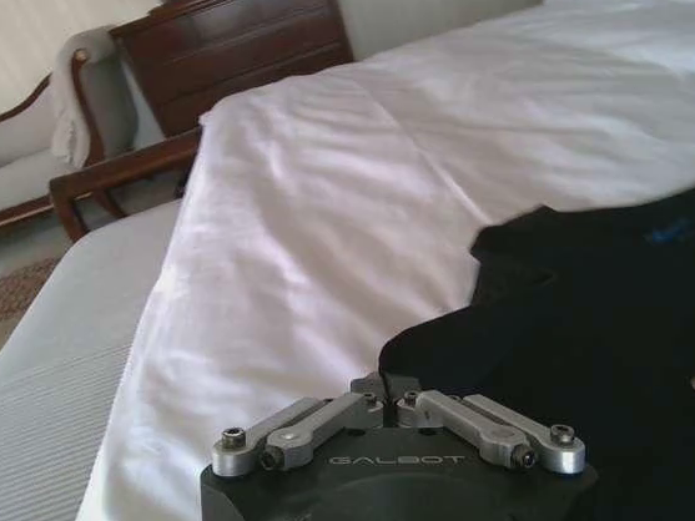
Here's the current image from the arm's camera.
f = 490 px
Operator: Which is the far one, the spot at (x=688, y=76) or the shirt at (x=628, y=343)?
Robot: The spot at (x=688, y=76)
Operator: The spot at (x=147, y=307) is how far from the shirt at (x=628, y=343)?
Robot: ~52.1 cm
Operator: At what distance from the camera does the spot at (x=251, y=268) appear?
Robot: ~54.2 cm
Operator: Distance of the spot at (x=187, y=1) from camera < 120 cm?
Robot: No
